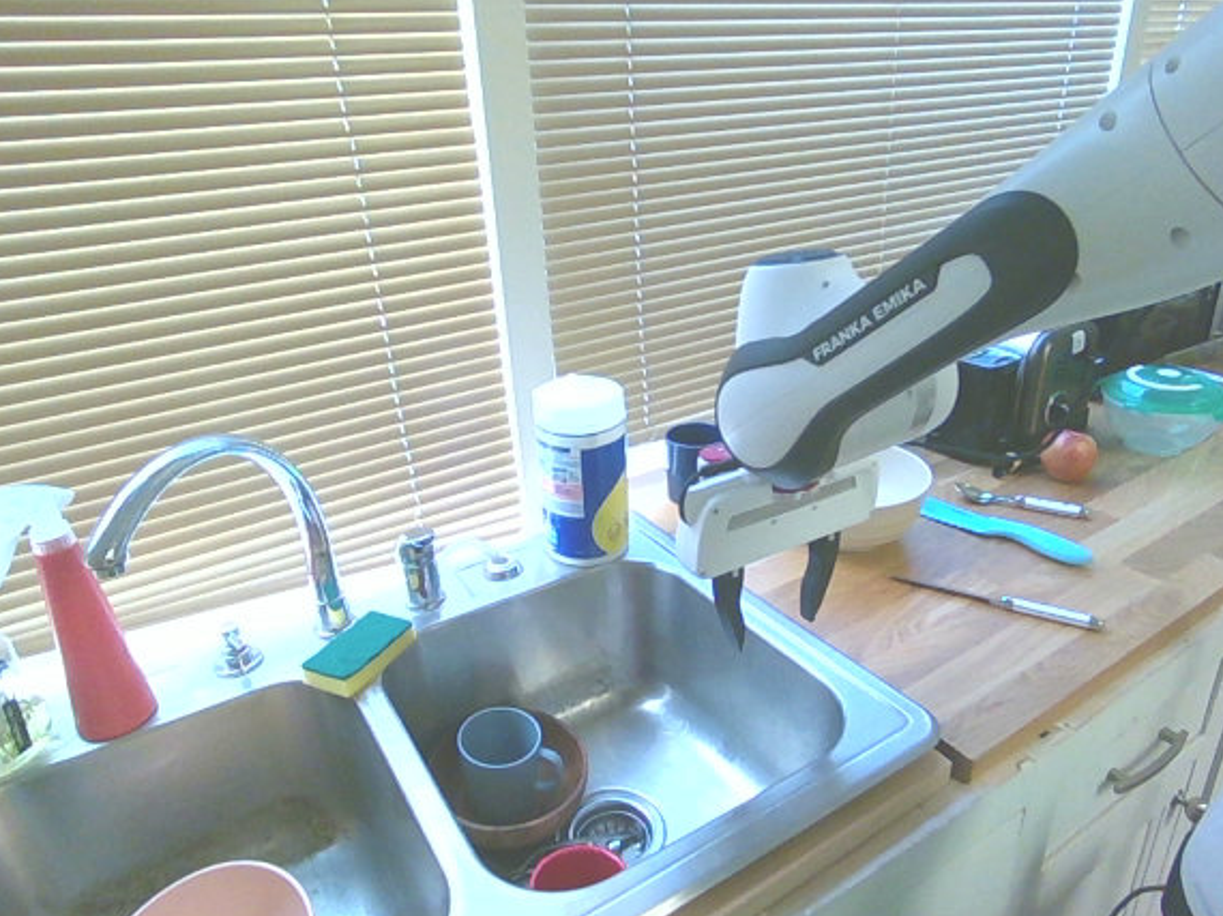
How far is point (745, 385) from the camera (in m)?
0.544
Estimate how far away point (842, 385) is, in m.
0.494
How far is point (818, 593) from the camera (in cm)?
78.9
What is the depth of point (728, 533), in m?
0.695
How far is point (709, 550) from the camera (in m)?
0.691
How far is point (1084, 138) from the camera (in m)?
0.404
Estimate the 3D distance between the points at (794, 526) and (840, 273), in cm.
22.5
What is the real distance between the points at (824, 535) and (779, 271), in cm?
26.2
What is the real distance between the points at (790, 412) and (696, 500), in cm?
17.9
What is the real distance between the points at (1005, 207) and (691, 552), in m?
0.368
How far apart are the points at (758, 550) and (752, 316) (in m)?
0.202
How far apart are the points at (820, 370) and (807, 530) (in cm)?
27.2
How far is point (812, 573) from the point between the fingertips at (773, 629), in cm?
6.4
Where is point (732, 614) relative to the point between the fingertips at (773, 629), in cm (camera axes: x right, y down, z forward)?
-4.5, -2.4, -4.8
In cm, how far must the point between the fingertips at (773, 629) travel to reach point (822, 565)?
7.7
